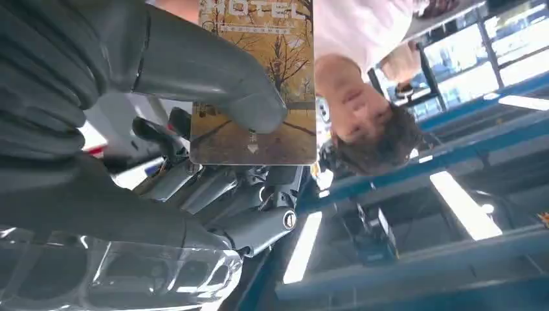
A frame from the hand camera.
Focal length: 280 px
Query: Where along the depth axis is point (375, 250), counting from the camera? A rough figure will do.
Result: 1.99 m
